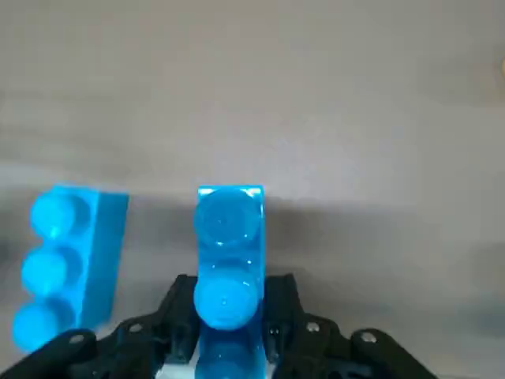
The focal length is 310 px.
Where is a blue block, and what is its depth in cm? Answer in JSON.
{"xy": [69, 274], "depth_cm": 17.2}
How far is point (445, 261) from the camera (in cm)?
20.4
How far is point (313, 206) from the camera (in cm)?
21.1
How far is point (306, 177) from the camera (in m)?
0.212
